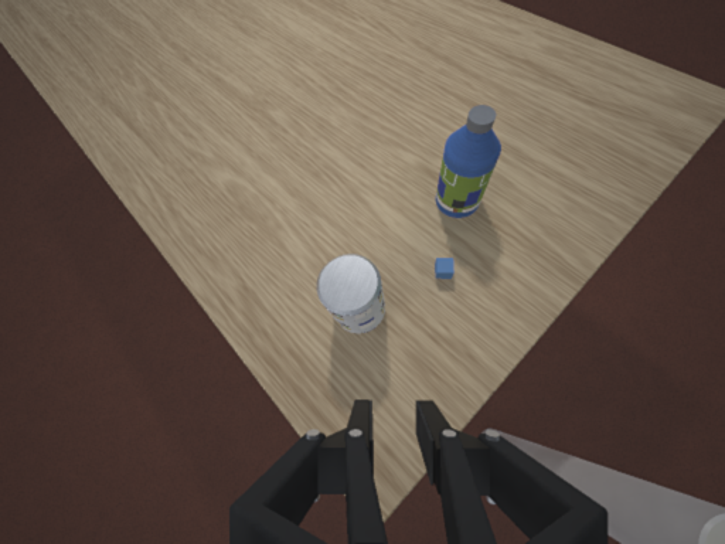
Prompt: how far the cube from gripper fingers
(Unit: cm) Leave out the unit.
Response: 30.8

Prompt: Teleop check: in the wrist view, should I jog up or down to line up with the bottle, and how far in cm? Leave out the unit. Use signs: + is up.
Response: 20.3

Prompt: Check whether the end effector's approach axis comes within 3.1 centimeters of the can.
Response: No

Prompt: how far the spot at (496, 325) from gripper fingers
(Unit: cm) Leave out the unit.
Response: 31.6

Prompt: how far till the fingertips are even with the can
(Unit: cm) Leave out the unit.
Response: 19.2

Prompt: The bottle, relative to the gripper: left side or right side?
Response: right

